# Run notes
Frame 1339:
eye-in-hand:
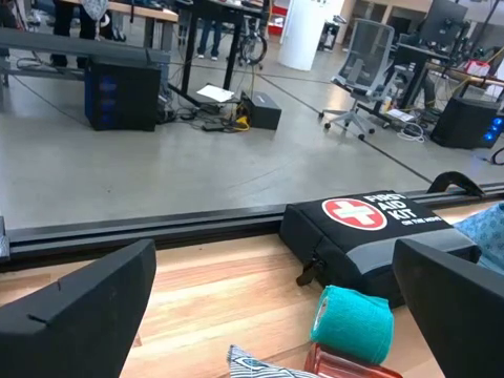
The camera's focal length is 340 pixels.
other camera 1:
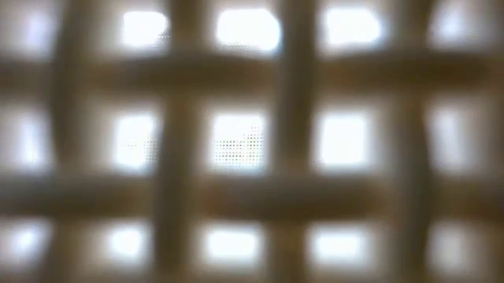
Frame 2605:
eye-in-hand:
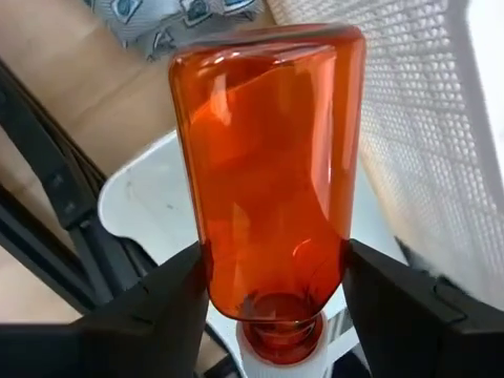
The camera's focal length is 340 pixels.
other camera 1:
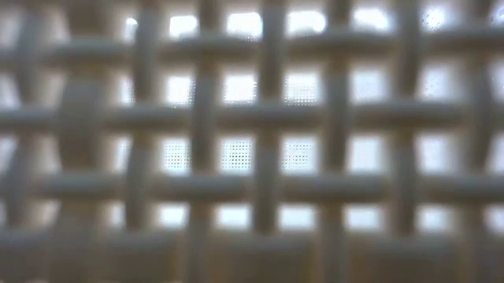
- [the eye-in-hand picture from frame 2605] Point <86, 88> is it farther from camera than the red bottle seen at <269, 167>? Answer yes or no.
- Yes.
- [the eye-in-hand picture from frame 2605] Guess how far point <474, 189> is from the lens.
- Roughly 0.16 m.
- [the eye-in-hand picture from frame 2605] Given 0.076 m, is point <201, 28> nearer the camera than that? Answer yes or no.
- No.
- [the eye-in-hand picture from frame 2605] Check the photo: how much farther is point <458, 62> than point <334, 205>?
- Roughly 0.04 m.
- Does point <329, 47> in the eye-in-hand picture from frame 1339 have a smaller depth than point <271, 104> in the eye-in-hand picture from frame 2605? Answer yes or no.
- No.
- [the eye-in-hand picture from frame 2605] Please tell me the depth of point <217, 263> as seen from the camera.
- Roughly 0.09 m.
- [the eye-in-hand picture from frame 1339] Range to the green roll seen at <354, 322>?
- Roughly 0.25 m.
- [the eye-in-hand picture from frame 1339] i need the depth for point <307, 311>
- Roughly 0.31 m.
